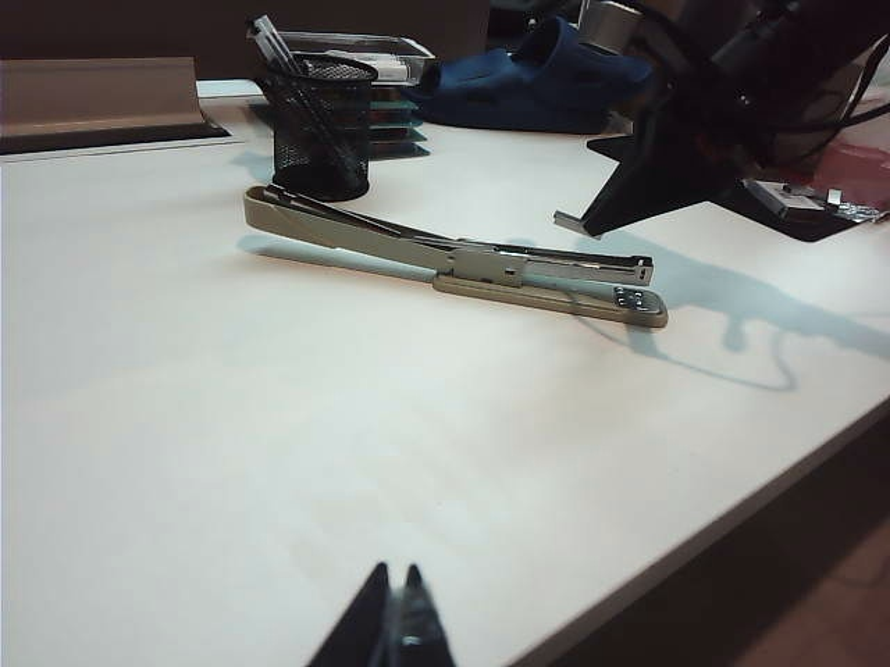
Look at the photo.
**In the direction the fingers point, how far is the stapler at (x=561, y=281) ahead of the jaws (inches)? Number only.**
13.3

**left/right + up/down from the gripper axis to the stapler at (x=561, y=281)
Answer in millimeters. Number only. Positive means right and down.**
[79, 101]

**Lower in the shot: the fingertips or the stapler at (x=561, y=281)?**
the fingertips

